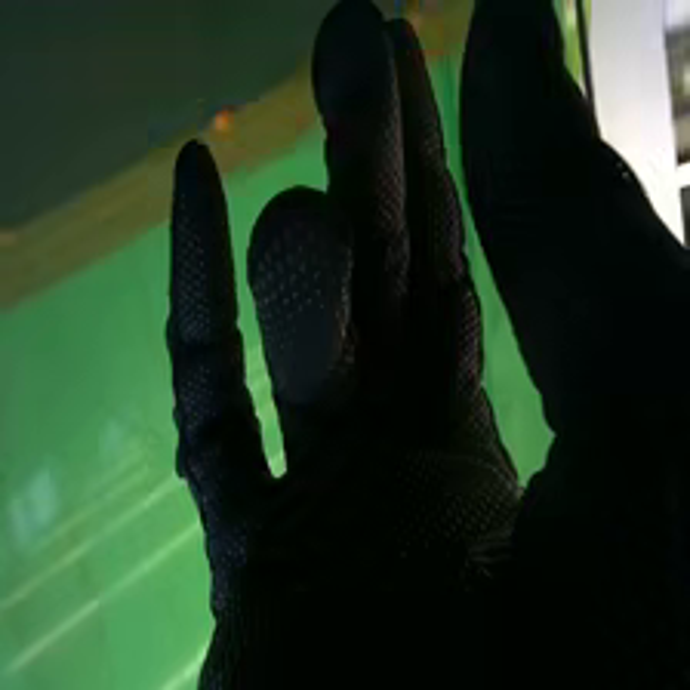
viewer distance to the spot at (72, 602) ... 69 cm
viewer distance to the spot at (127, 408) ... 68 cm
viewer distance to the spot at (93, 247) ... 30 cm
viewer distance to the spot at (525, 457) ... 93 cm
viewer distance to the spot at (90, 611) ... 69 cm
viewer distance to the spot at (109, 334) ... 67 cm
